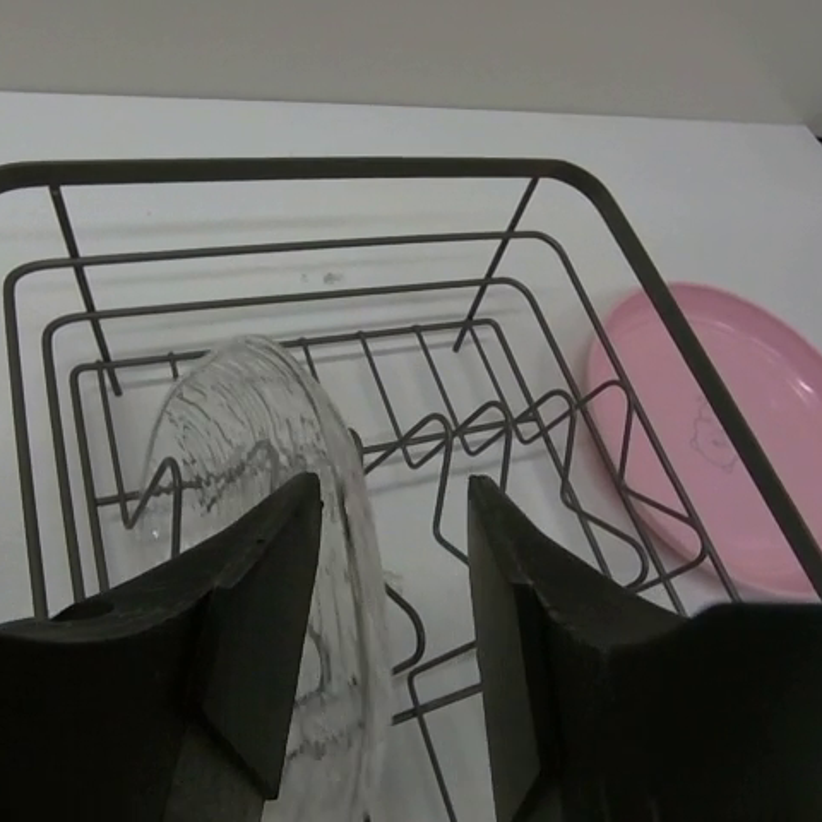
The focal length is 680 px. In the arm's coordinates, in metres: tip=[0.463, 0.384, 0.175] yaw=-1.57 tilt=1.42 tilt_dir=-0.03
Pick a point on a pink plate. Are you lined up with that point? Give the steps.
Pink plate: pixel (810, 427)
Where the gripper would land, going straight down: (374, 524)
Error right in the image ≈ 0.299 m
Error up in the image ≈ 0.149 m
Image right, in the arm's axes = (cos(yaw), sin(yaw)) = (cos(-1.57), sin(-1.57)) = (0.001, -1.000)
Image up, in the arm's axes = (-sin(yaw), cos(yaw)) = (1.000, 0.001)
Move = error right × image right + error up × image up = 0.299 × (0.001, -1.000) + 0.149 × (1.000, 0.001) = (0.149, -0.299) m
Goal = tip + move = (0.463, 0.384) + (0.149, -0.299) = (0.612, 0.085) m
Length of the move = √(0.149² + (-0.299)²) = 0.334 m
Lined up (within 0.02 m)? 0.334 ≥ 0.02, so no
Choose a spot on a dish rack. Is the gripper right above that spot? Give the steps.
Dish rack: pixel (526, 418)
Where the gripper would land, going straight down: (374, 524)
Error right in the image ≈ 0.101 m
Error up in the image ≈ 0.120 m
Image right, in the arm's axes = (cos(yaw), sin(yaw)) = (cos(-1.57), sin(-1.57)) = (0.001, -1.000)
Image up, in the arm's axes = (-sin(yaw), cos(yaw)) = (1.000, 0.001)
Move = error right × image right + error up × image up = 0.101 × (0.001, -1.000) + 0.120 × (1.000, 0.001) = (0.120, -0.101) m
Goal = tip + move = (0.463, 0.384) + (0.120, -0.101) = (0.583, 0.283) m
Length of the move = √(0.120² + (-0.101)²) = 0.157 m
Lined up (within 0.02 m)? 0.157 ≥ 0.02, so no
